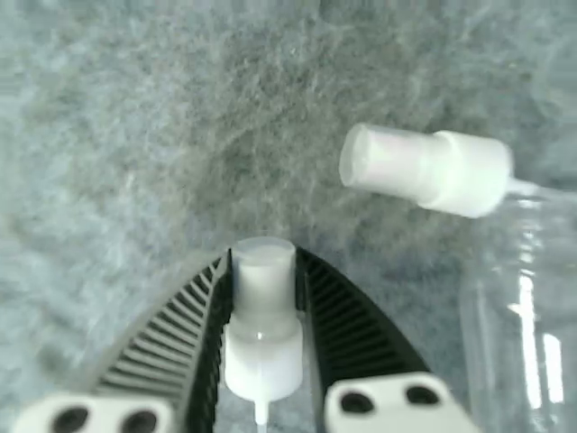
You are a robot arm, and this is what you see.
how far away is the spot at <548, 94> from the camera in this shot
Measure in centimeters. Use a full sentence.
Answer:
The distance between the lens and the spot at <548, 94> is 12.6 centimeters.
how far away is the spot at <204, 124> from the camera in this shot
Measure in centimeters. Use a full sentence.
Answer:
In this image, the depth of the spot at <204, 124> is roughly 12.9 centimeters.
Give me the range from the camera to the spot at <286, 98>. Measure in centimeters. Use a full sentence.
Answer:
The spot at <286, 98> lies at roughly 12.7 centimeters from the camera.
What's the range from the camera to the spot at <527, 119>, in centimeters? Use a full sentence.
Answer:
Relative to the camera, the spot at <527, 119> sits at a depth of 12.7 centimeters.
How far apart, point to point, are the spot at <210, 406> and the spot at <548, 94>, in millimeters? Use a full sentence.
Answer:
Between the spot at <210, 406> and the spot at <548, 94>, the distance is 131 millimeters.
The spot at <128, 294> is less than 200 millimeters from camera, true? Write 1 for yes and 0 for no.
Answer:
1
